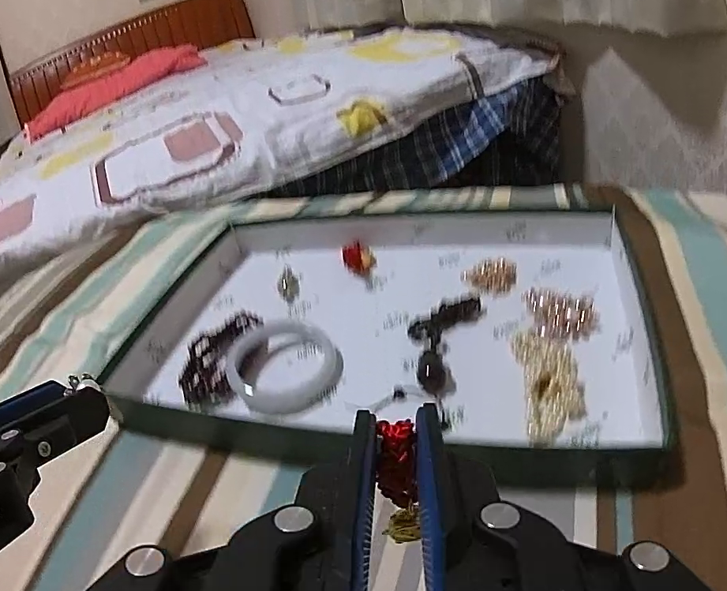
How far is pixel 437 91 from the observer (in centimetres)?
80.2

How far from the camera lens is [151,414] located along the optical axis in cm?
26.1

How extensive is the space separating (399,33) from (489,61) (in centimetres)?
39.9

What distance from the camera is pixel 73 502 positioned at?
243 millimetres

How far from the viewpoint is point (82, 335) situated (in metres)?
0.389

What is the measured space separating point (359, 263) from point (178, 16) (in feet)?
8.511

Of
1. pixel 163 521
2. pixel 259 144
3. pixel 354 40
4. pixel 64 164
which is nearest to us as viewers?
pixel 163 521

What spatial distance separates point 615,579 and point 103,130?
133.4 cm

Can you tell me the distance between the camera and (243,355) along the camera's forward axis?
301 mm

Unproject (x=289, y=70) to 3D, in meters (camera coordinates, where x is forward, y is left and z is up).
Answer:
(0.992, 0.171, 0.503)

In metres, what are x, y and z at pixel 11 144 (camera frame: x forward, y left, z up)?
(1.848, 1.762, 0.752)

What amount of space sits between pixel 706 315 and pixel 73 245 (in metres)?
0.743

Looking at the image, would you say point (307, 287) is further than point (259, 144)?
No

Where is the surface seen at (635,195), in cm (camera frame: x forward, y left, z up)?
(41.9, -26.9, 10.2)

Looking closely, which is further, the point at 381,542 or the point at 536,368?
the point at 536,368

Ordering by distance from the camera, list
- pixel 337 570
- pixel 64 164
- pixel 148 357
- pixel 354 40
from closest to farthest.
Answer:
pixel 337 570
pixel 148 357
pixel 64 164
pixel 354 40

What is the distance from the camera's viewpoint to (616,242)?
0.307 m

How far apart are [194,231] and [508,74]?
2.205ft

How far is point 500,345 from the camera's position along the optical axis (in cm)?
28.1

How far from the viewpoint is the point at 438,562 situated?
0.067 meters

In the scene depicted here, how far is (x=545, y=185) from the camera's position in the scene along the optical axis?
3.441 ft

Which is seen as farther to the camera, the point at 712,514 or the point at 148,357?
the point at 148,357

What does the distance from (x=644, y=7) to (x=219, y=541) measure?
0.840m
